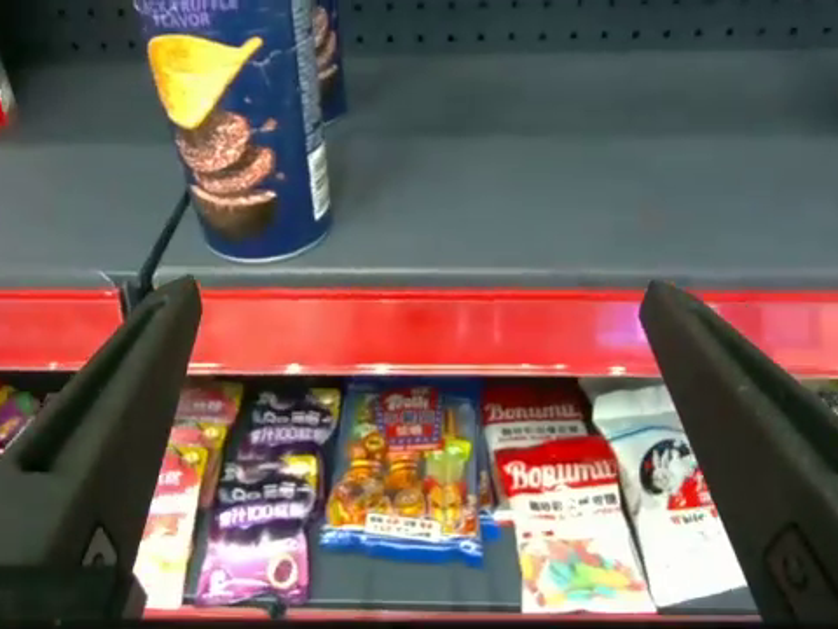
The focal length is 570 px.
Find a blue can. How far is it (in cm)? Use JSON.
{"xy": [229, 46], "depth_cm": 21.1}
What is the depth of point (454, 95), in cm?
40.7
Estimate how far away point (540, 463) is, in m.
0.600
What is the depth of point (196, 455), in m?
0.629
